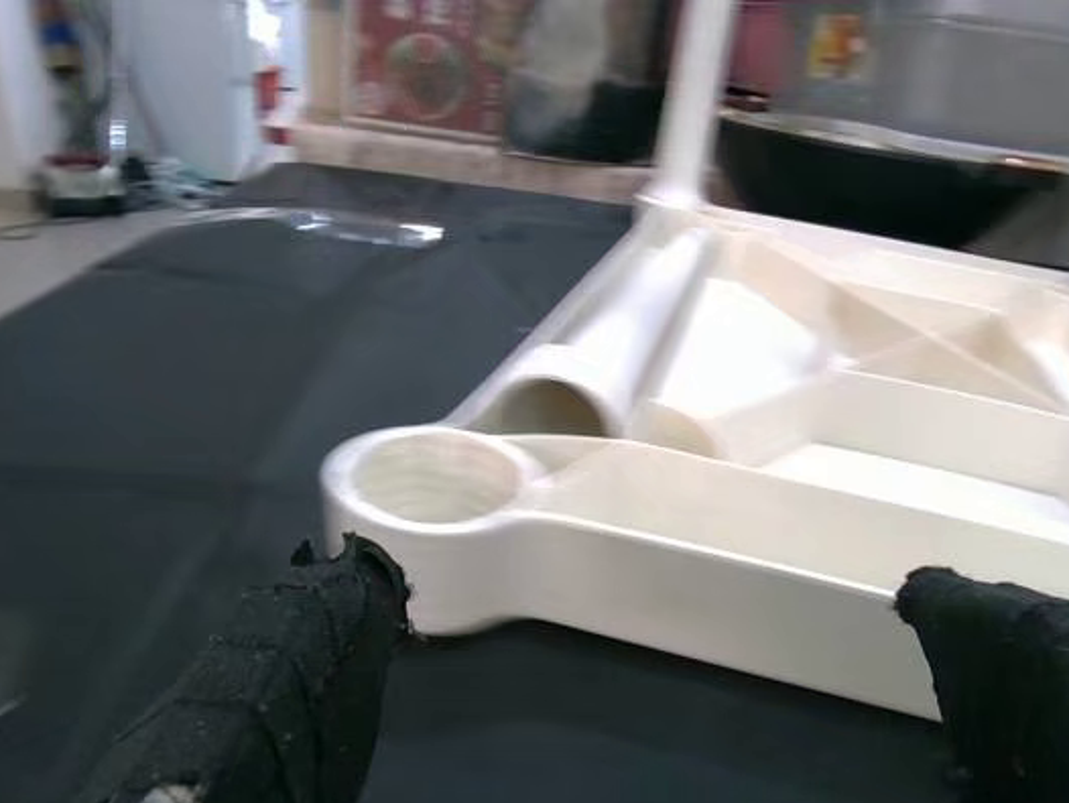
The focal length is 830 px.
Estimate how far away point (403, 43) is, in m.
0.927
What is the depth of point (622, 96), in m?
1.004
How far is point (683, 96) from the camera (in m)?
0.499
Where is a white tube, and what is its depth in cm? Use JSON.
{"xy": [687, 133], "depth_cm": 50.6}
